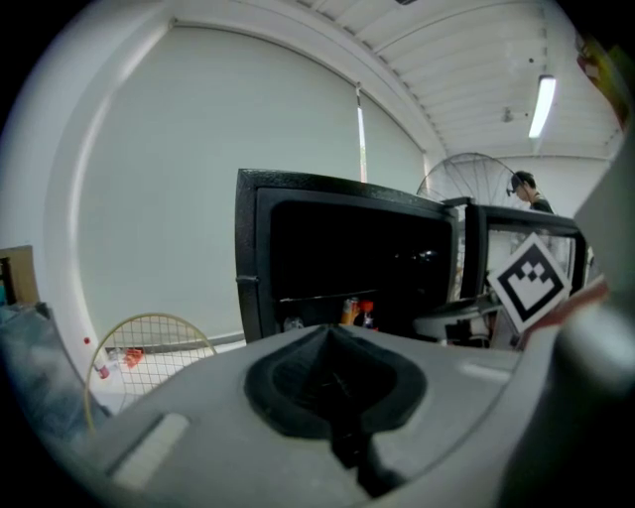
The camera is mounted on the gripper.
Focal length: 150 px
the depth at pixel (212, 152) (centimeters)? Approximately 54.5 cm
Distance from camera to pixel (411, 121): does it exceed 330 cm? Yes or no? No
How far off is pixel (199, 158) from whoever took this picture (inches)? Approximately 20.3 in
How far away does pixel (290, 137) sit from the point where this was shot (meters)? Approximately 0.763 m
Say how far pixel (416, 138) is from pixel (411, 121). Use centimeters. Approximately 37.9 cm
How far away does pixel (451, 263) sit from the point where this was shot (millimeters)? Approximately 240 mm
